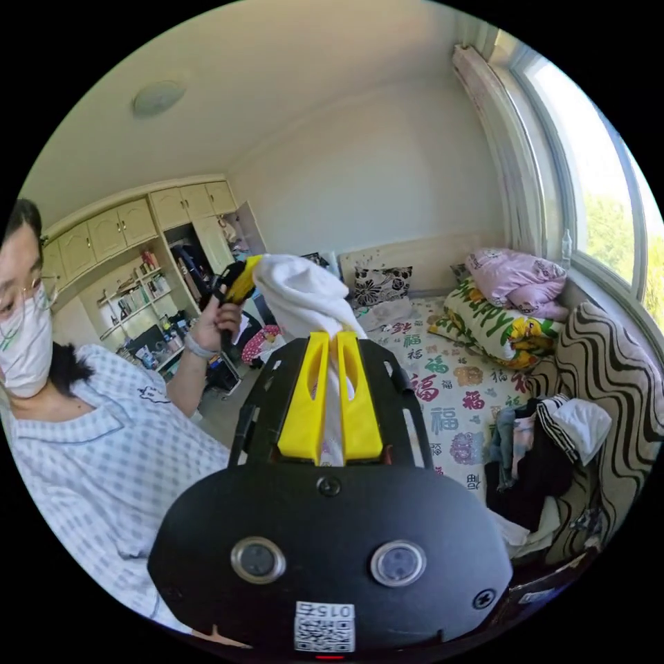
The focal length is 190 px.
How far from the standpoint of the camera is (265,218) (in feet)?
7.366

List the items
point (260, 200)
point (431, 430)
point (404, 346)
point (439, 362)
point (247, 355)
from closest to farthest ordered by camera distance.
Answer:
point (431, 430)
point (439, 362)
point (404, 346)
point (247, 355)
point (260, 200)

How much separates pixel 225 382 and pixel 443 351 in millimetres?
2449

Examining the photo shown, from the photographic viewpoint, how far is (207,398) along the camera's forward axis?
2343 mm

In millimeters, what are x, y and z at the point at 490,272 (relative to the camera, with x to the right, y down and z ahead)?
(898, -370, 847)

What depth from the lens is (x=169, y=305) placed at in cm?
210.6

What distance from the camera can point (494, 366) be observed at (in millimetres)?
858

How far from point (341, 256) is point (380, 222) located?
0.579 metres

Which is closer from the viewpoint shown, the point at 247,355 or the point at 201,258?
the point at 247,355

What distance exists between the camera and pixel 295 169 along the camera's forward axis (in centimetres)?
174.2

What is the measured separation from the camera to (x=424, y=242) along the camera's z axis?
1.648 meters

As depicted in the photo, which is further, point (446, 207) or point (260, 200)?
point (260, 200)

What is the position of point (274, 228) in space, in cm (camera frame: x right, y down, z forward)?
(-74.5, -144.2, 228.1)

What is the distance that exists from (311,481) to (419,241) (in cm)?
208.9

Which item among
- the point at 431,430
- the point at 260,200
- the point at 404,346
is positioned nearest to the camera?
the point at 431,430

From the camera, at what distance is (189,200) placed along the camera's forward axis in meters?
1.651

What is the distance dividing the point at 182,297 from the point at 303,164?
7.084ft

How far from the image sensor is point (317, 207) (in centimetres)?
193.8

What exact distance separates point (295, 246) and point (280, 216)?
1.461 ft

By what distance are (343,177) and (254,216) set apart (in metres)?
1.353

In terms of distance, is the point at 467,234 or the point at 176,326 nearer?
the point at 467,234

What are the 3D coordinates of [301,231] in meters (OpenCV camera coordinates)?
(-0.370, -1.309, 2.177)

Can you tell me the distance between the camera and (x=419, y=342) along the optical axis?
1271mm
